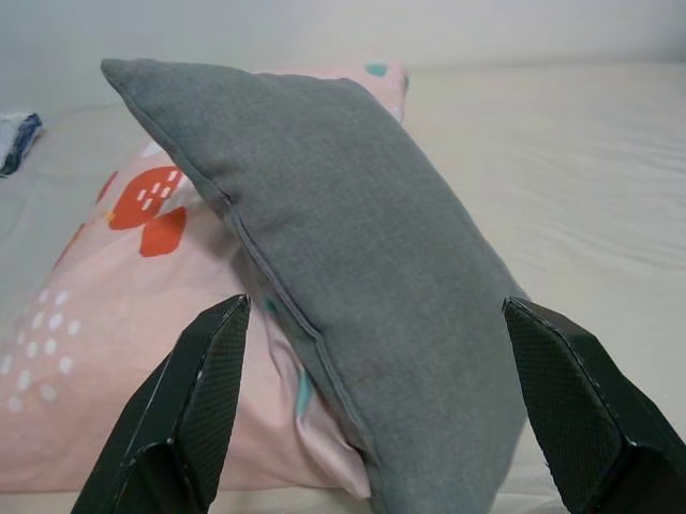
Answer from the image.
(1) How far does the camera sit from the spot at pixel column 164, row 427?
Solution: Approx. 6.6 cm.
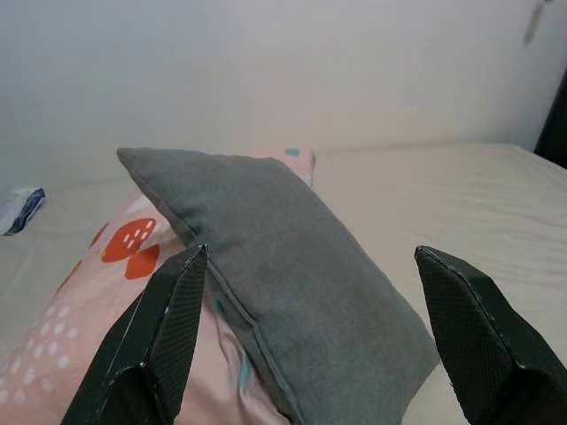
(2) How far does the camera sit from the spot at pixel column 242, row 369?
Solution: Approx. 34.8 cm.
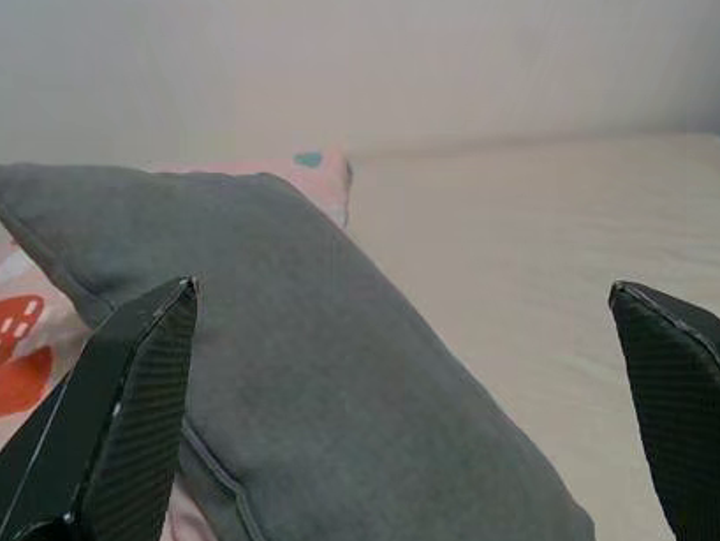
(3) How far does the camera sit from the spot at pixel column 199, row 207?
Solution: Approx. 44.0 cm.
